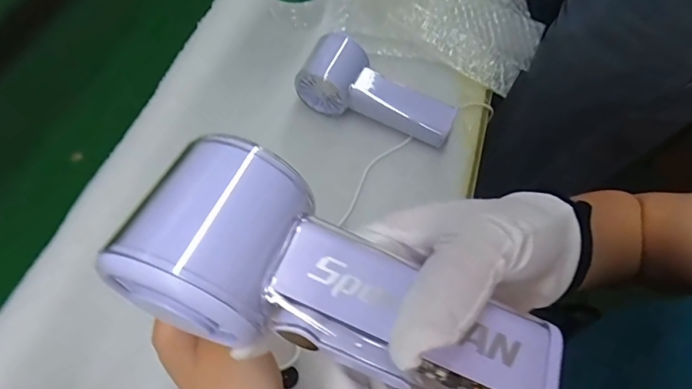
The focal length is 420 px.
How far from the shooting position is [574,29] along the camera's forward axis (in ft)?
1.452

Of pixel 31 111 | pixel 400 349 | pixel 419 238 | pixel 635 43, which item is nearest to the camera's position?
pixel 400 349

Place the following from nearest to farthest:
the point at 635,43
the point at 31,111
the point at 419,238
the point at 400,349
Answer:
the point at 400,349, the point at 419,238, the point at 635,43, the point at 31,111

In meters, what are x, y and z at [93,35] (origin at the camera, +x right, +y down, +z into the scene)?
(-0.266, -0.167, 0.442)

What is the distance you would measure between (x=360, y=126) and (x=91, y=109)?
0.974ft

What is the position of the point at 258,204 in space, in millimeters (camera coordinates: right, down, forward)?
(-31, 3, 149)

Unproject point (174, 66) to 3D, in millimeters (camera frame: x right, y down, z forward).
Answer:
(-184, -137, 452)

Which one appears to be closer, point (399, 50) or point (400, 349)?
point (400, 349)

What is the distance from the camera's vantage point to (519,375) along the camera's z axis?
0.137 meters

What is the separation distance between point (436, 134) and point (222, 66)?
23.7 cm

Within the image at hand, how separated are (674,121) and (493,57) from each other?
22.2 cm

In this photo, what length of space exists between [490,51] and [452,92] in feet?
0.191

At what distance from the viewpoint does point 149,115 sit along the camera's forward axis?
1.372 ft

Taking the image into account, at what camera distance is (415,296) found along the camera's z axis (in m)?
0.132

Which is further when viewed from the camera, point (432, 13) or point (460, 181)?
point (432, 13)

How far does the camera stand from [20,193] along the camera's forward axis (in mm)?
428

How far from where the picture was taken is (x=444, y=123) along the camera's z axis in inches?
15.42

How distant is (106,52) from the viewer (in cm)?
45.0

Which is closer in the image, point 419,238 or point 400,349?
point 400,349

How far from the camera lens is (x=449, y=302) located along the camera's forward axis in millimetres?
128

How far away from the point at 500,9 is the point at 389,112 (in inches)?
7.81

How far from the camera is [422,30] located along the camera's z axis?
0.447 m
